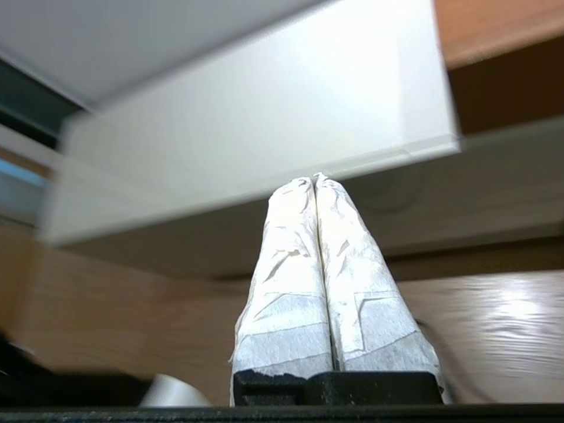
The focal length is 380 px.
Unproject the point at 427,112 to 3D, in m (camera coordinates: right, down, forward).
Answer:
(0.204, -0.138, 0.531)

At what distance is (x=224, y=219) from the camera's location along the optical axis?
75.5 centimetres

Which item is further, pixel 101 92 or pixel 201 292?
pixel 201 292

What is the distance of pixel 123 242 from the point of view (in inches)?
36.09

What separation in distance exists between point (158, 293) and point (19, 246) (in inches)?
40.64

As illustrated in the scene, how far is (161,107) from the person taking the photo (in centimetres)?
88.0

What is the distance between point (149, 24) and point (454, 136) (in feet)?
2.163

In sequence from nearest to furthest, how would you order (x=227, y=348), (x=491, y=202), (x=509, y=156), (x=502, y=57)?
(x=502, y=57)
(x=509, y=156)
(x=491, y=202)
(x=227, y=348)

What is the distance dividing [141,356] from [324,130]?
125.7 cm

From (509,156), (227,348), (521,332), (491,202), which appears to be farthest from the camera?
(227,348)

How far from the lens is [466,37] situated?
1.229 feet

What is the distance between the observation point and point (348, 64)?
0.633m

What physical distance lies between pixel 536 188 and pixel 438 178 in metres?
0.174

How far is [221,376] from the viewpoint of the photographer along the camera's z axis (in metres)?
1.258

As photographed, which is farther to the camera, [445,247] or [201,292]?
[201,292]

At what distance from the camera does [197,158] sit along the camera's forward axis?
0.756m

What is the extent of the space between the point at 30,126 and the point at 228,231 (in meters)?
0.877

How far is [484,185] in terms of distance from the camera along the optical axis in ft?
1.984

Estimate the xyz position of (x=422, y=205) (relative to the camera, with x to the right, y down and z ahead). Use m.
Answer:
(0.252, -0.010, 0.684)

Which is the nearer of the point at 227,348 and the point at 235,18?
the point at 235,18

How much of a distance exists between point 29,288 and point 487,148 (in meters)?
2.314

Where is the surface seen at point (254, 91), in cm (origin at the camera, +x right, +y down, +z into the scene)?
(-5.3, -22.9, 73.1)

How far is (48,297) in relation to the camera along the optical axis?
1.933m
